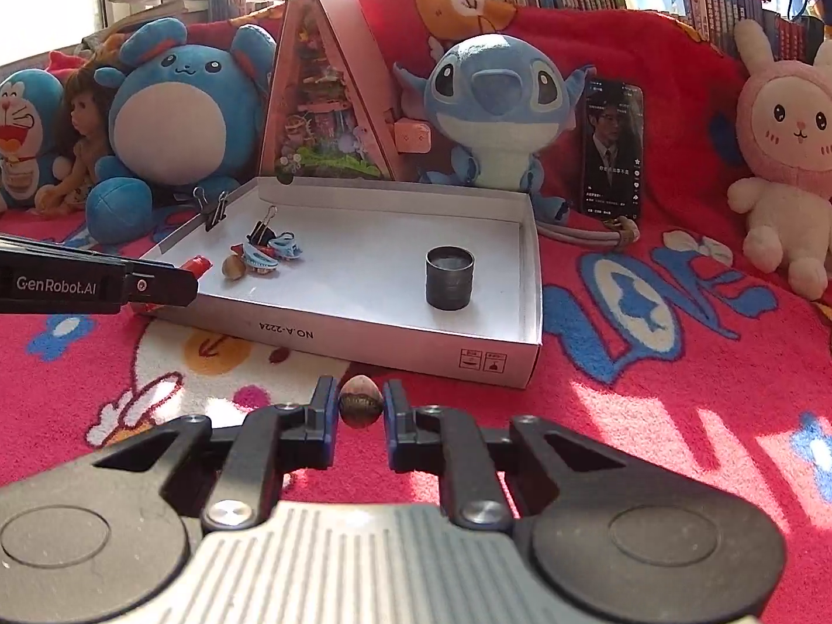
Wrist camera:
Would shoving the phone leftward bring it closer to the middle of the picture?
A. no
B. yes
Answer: B.
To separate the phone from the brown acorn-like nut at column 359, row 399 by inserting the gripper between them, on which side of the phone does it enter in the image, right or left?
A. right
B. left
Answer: B.
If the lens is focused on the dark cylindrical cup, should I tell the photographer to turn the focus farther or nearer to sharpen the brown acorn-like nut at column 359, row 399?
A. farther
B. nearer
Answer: B.
